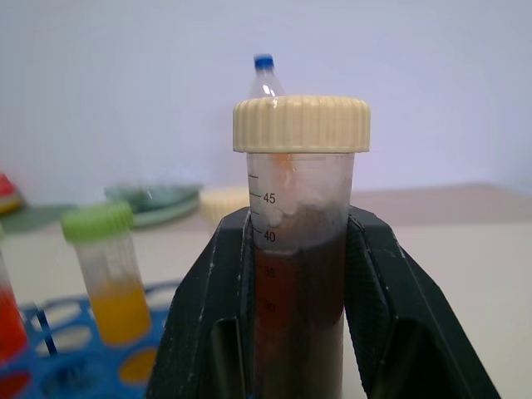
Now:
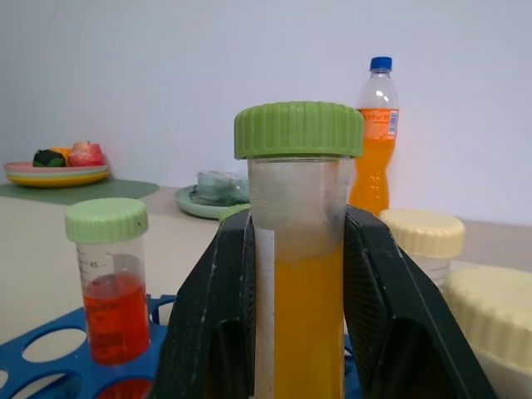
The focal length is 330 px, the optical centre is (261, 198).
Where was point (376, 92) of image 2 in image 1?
[263, 87]
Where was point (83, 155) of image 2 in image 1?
out of view
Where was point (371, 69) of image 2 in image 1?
[256, 66]
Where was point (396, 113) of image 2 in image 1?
hidden
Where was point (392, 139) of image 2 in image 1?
hidden
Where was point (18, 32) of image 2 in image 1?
out of view
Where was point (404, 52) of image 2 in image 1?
[285, 49]
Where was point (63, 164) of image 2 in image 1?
out of view
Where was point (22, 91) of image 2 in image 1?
out of view
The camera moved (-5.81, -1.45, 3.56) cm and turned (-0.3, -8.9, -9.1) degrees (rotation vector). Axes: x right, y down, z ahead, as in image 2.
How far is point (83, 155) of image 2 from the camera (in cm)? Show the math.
Match in image 1: out of view, so can't triangulate
Depth ≈ 74.7 cm
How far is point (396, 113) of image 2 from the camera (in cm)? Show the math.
Match in image 1: hidden, so can't triangulate
Depth ≈ 48.3 cm
